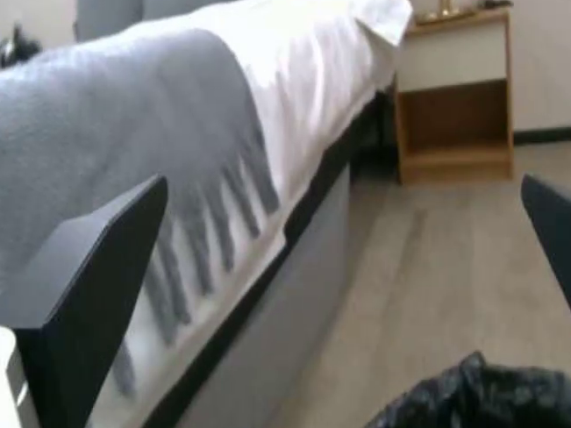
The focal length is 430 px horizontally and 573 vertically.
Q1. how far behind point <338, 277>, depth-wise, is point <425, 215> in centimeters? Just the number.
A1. 29.3

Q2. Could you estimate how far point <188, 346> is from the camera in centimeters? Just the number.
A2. 48.2

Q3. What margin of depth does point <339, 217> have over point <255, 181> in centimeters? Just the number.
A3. 52.0

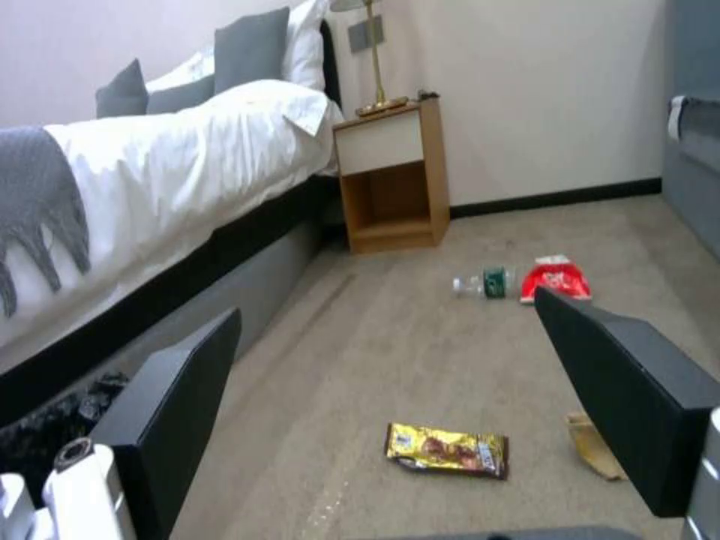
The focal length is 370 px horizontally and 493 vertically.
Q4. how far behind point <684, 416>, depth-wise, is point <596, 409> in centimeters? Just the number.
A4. 2.9

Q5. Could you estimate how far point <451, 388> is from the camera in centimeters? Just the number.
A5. 76.8

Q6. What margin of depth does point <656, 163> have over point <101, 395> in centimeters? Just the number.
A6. 98.7

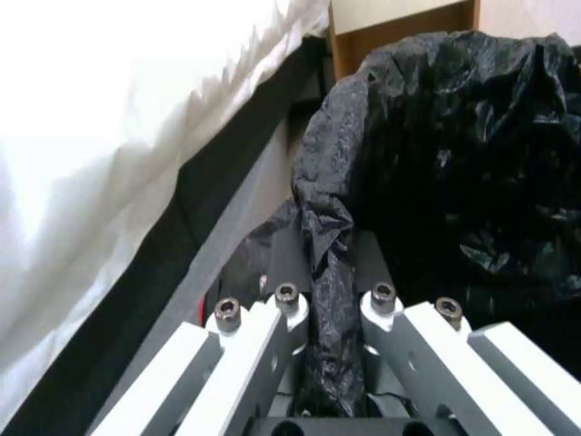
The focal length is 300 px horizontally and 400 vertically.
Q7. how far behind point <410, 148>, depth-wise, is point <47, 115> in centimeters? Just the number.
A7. 3.8

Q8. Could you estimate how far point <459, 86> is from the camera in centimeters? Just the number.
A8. 15.8

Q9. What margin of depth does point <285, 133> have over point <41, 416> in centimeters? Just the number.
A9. 84.1

